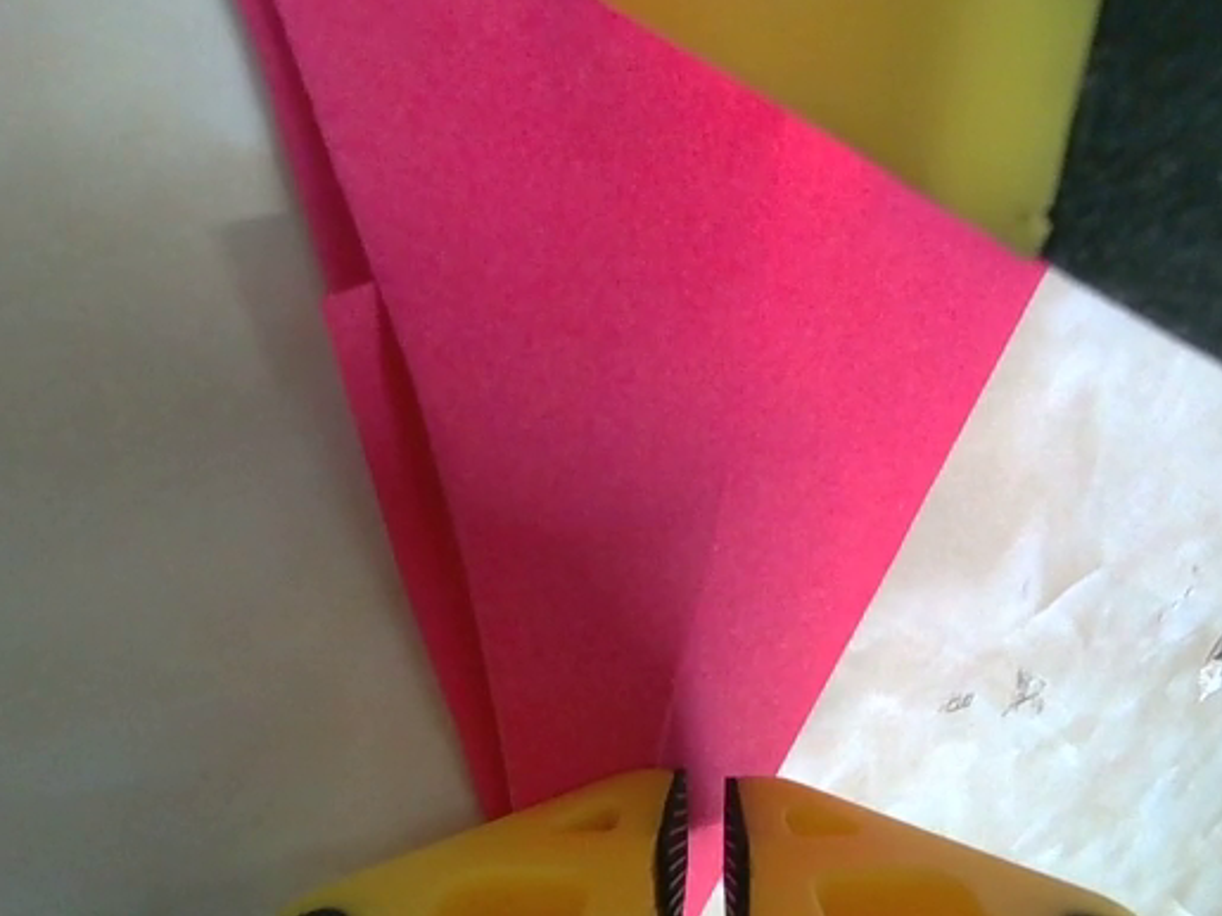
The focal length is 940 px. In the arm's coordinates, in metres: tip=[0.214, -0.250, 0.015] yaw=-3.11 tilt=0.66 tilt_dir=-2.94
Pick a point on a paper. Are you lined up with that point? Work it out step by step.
Paper: pixel (698, 350)
Spot straight below the gripper: (681, 798)
Gap right in the picture ≈ 0.001 m
Gap up in the picture ≈ 0.047 m
Picture right, in the arm's axes = (cos(yaw), sin(yaw)) = (cos(-3.11), sin(-3.11)) = (-1.000, -0.032)
Picture up, in the arm's axes = (-sin(yaw), cos(yaw)) = (0.032, -1.000)
Move = gap right × picture right + gap up × picture up = 0.001 × (-1.000, -0.032) + 0.047 × (0.032, -1.000) = (0.001, -0.047) m
New position = tip + move = (0.214, -0.250) + (0.001, -0.047) = (0.215, -0.297) m
Length of the move = √(0.001² + (-0.047)²) = 0.047 m
Lined up (within 0.02 m)? 0.047 ≥ 0.02, so no
